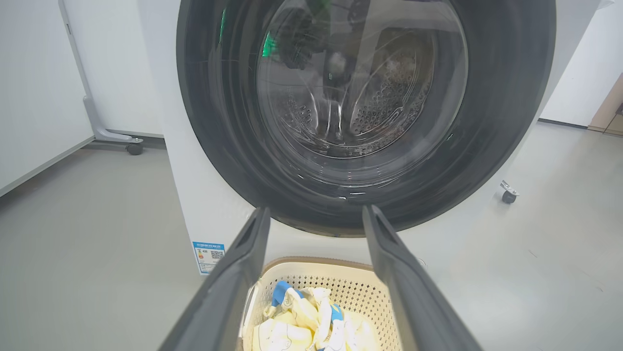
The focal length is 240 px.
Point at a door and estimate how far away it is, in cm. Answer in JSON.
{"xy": [501, 97], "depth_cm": 29.5}
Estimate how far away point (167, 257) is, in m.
0.588
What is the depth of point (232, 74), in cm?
29.5
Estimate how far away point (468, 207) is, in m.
0.429
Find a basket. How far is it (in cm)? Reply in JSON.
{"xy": [311, 273], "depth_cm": 47.3}
